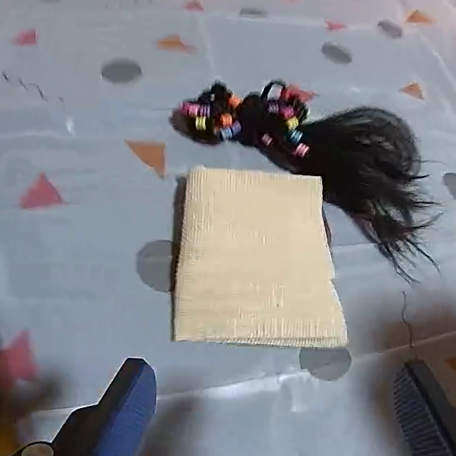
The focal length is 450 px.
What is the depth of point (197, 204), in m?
0.241
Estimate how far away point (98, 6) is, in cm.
35.4
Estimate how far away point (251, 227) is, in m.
0.245
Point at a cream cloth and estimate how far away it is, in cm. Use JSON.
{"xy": [254, 276], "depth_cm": 23.3}
